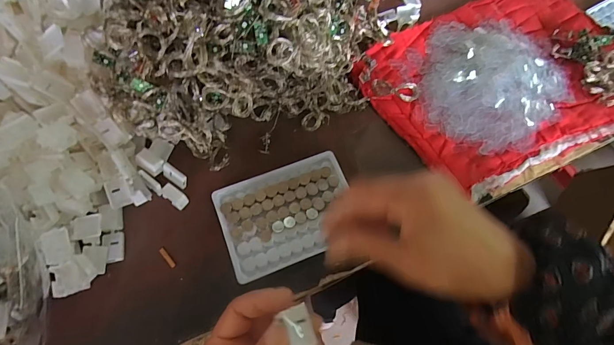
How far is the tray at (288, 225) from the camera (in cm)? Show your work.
Opposite edges: (221, 230), (348, 184)
Actual size ≈ 13.2 cm
Apparent size = √((348 - 221)² + (230 - 184)²) = 135 px
Focal length ≈ 350 px
Depth = focal length · actual size / apparent size = 350 · 13.2 / 135 = 34.2 cm
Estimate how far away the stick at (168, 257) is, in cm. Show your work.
Opposite edges: (160, 248), (174, 267)
Actual size ≈ 2.3 cm
Apparent size = √((174 - 160)² + (267 - 248)²) = 24 px
Depth = focal length · actual size / apparent size = 350 · 2.3 / 24 = 33.5 cm
